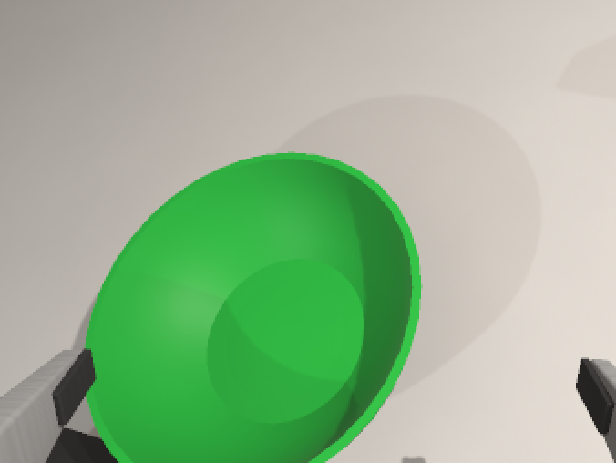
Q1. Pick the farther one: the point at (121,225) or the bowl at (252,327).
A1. The point at (121,225).

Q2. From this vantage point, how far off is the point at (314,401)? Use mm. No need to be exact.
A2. Around 221 mm.

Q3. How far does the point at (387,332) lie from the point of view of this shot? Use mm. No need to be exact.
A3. Around 213 mm.

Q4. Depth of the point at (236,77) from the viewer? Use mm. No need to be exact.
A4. Around 336 mm.

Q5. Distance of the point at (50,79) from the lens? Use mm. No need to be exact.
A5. Around 404 mm.

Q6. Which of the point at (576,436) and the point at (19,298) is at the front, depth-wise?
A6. The point at (576,436).

